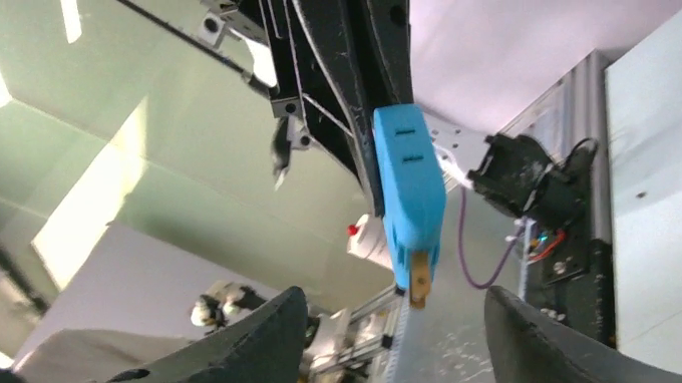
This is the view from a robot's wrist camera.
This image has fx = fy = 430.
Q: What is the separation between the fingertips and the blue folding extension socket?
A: The gap is 4.1 cm.
